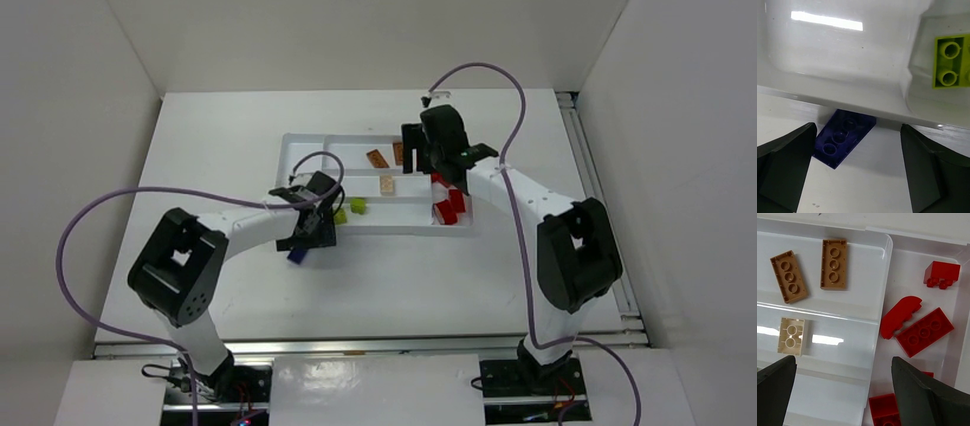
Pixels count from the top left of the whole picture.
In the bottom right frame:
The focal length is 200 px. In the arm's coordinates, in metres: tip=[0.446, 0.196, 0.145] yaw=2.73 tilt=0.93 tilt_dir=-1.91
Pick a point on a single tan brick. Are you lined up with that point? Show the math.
Single tan brick: at (791, 335)
Spot straight below the gripper: (855, 354)
Error right in the picture ≈ -0.079 m
Error up in the picture ≈ 0.024 m
Picture right, in the arm's axes = (cos(yaw), sin(yaw)) = (cos(2.73), sin(2.73)) = (-0.916, 0.400)
Picture up, in the arm's axes = (-sin(yaw), cos(yaw)) = (-0.400, -0.916)
Move = error right * picture right + error up * picture up = -0.079 * (-0.916, 0.400) + 0.024 * (-0.400, -0.916) = (0.063, -0.054) m
New position = tip + move = (0.446, 0.196) + (0.063, -0.054) = (0.509, 0.142) m
Distance to move = sqrt(0.063^2 + (-0.054)^2) = 0.083 m
Lined up (within 0.02 m)? 0.083 >= 0.02, so no
